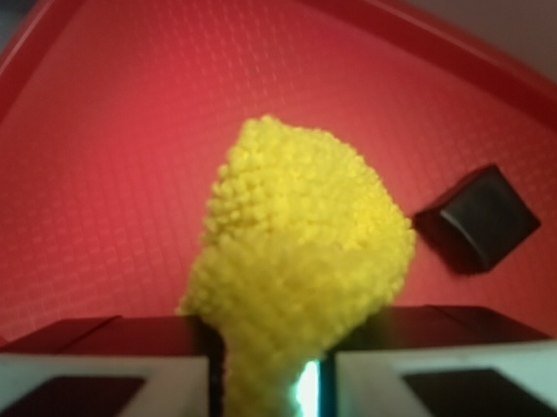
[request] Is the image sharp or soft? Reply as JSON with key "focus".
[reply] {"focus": "soft"}
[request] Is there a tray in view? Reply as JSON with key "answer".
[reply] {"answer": "yes"}
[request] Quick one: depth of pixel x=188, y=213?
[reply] Around 7.4 inches
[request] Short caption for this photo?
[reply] Gripper holding yellow cloth over red tray
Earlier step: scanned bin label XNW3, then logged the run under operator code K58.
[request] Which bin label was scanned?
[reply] XNW3
